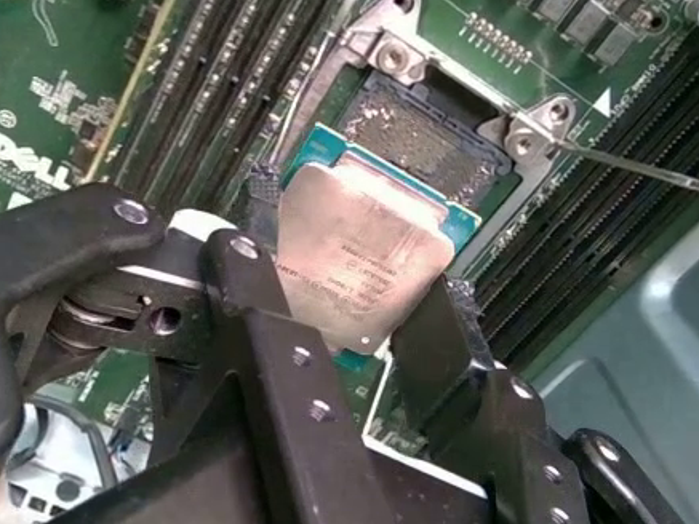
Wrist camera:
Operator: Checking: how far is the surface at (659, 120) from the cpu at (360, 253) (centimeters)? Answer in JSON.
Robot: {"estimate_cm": 10.8}
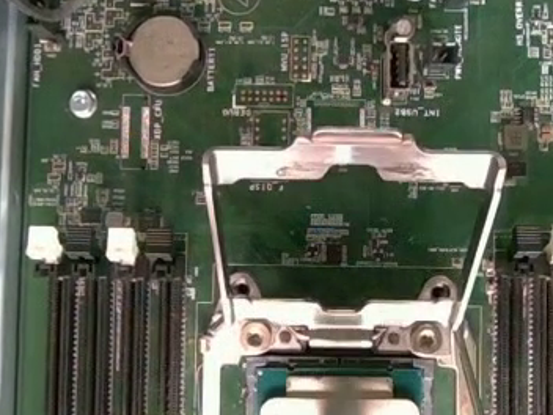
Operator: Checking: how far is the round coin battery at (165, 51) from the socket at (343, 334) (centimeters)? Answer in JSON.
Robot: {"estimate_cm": 9.1}
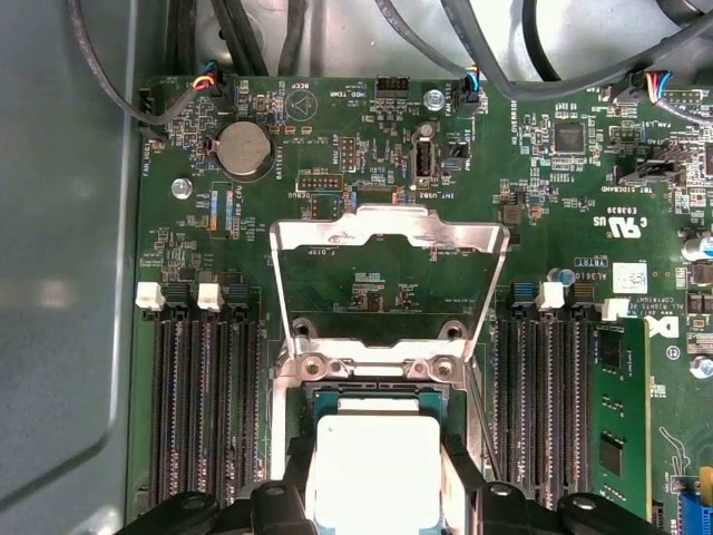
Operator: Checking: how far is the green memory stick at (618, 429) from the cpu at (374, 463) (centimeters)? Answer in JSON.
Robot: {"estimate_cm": 8.0}
